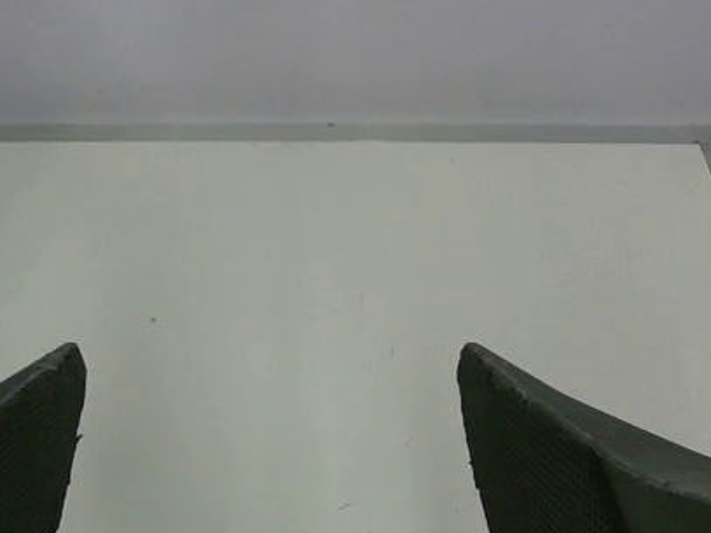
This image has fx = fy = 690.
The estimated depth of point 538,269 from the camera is 57.4 cm.
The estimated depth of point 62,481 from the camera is 12.7 cm.
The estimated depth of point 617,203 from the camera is 61.8 cm.
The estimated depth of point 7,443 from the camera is 10.1 cm.
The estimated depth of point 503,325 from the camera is 54.4 cm.
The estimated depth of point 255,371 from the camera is 50.5 cm.
